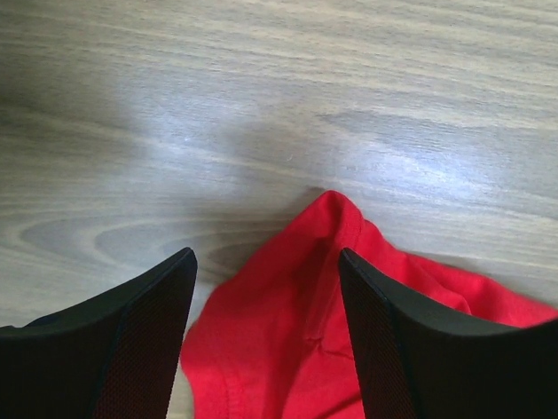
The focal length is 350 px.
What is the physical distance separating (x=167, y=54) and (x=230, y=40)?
1.18 inches

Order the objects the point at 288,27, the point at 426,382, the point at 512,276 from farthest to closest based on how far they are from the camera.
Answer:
the point at 512,276, the point at 288,27, the point at 426,382

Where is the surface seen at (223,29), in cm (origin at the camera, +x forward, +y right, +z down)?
(16.1, -2.5, -8.3)

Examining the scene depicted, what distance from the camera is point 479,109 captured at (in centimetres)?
17.3

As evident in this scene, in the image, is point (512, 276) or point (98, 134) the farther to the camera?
point (512, 276)

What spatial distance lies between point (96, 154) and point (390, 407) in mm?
160

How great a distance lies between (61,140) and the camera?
16.4 centimetres

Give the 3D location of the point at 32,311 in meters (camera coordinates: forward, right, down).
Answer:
(0.177, -0.127, 0.052)

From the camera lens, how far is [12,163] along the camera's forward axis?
6.49 inches

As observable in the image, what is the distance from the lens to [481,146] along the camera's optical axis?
0.18m

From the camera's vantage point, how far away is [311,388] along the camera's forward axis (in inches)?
7.25

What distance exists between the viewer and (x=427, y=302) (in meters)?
0.09

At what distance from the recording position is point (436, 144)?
174mm

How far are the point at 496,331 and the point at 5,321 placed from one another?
0.22 metres

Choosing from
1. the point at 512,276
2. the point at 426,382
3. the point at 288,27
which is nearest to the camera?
the point at 426,382

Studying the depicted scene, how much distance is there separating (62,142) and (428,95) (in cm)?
17.9

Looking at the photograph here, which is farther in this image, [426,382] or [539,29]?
[539,29]

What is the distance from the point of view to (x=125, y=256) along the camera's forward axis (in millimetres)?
175

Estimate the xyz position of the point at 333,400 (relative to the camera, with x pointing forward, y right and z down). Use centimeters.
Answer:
(18.8, 3.0, 10.5)

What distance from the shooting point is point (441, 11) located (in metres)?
0.17

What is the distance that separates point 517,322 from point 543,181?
0.07 metres

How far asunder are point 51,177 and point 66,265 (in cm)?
4.4

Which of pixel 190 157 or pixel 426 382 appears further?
pixel 190 157
